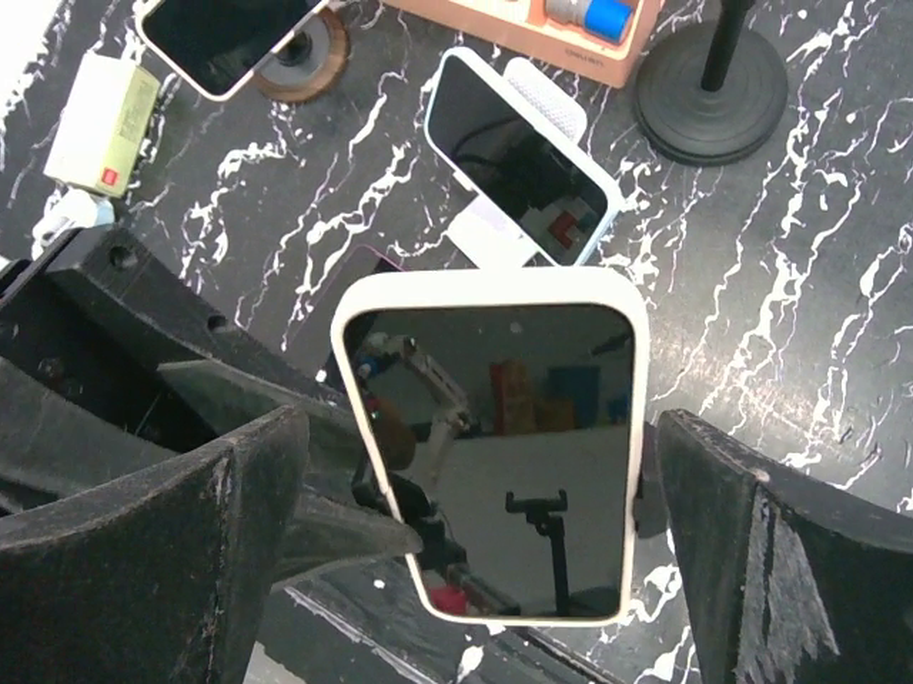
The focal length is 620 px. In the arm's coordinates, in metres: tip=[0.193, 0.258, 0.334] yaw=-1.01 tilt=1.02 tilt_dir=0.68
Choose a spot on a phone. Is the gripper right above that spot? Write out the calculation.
Phone: at (491, 356)
Where the gripper would land: (488, 421)
Offset right in the picture ≈ 0.004 m
Offset up in the picture ≈ 0.015 m
Picture right, in the arm's axes = (cos(yaw), sin(yaw)) = (cos(-1.01), sin(-1.01)) = (0.532, -0.847)
Picture up, in the arm's axes = (-sin(yaw), cos(yaw)) = (0.847, 0.532)
Move = offset right × picture right + offset up × picture up = 0.004 × (0.532, -0.847) + 0.015 × (0.847, 0.532) = (0.015, 0.005) m
Goal = tip + move = (0.193, 0.258) + (0.015, 0.005) = (0.208, 0.263) m
Length of the move = √(0.015² + 0.005²) = 0.016 m
Lined up (within 0.02 m)? 0.016 < 0.02, so yes
